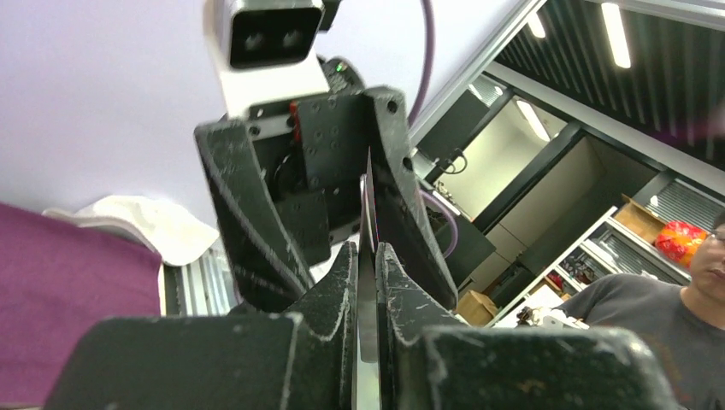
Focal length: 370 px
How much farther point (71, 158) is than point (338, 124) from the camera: 0.40 m.
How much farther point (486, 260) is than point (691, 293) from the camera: 3.27 m.
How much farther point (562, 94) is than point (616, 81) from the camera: 0.87 m.
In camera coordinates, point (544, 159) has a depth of 4.13 m.
